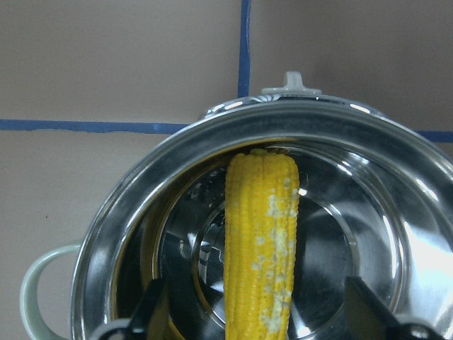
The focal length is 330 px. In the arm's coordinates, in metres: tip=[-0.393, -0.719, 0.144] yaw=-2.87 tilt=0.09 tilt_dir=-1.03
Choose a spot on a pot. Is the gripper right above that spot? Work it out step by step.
Pot: at (375, 222)
Going straight down, the gripper lands at: (250, 259)
Offset right in the picture ≈ 0.096 m
Offset up in the picture ≈ 0.015 m
Picture right, in the arm's axes = (cos(yaw), sin(yaw)) = (cos(-2.87), sin(-2.87)) = (-0.963, -0.268)
Picture up, in the arm's axes = (-sin(yaw), cos(yaw)) = (0.268, -0.963)
Move = offset right × picture right + offset up × picture up = 0.096 × (-0.963, -0.268) + 0.015 × (0.268, -0.963) = (-0.088, -0.040) m
Goal = tip + move = (-0.393, -0.719) + (-0.088, -0.040) = (-0.481, -0.759) m
Distance to move = √((-0.088)² + (-0.040)²) = 0.097 m
Lined up (within 0.02 m)? 0.097 ≥ 0.02, so no
